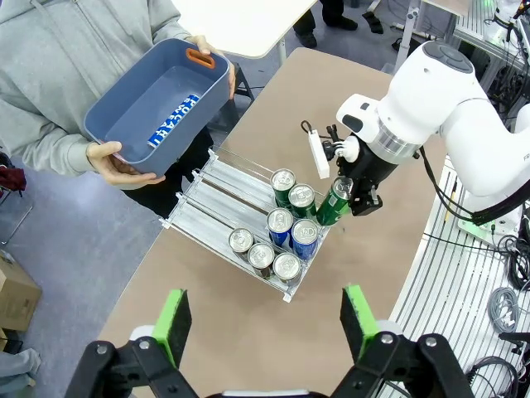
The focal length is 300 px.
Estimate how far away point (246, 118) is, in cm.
86.4
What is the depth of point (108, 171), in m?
0.498
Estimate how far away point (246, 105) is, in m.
2.087
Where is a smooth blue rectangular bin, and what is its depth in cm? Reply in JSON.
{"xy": [171, 72], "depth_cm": 64.1}
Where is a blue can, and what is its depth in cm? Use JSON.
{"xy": [304, 228], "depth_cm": 56.1}
